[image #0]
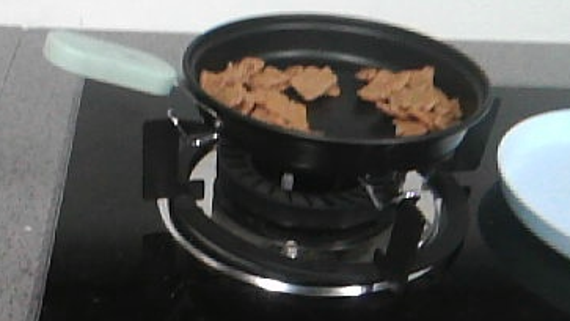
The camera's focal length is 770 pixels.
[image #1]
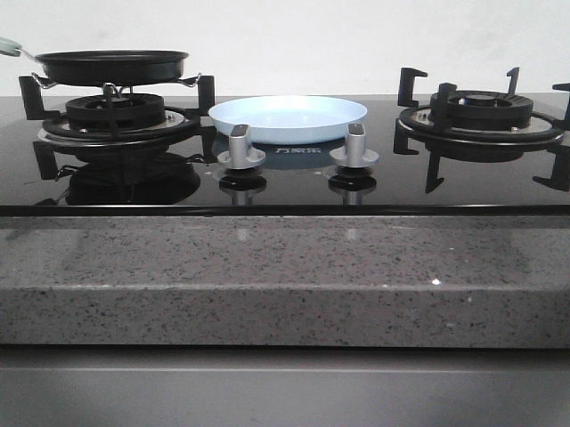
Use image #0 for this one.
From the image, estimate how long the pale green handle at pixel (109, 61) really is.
About 63 mm
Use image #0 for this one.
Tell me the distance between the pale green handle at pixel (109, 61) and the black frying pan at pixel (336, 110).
About 138 mm
